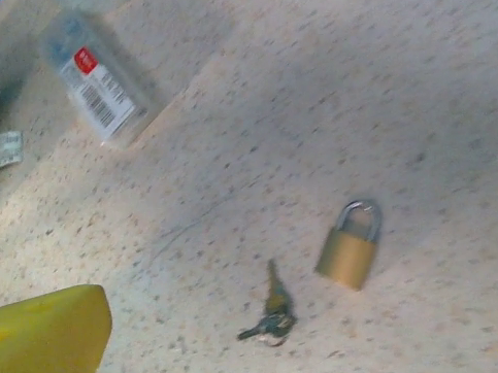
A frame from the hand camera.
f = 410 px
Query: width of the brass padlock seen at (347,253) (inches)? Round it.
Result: 1
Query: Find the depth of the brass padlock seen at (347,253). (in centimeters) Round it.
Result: 20
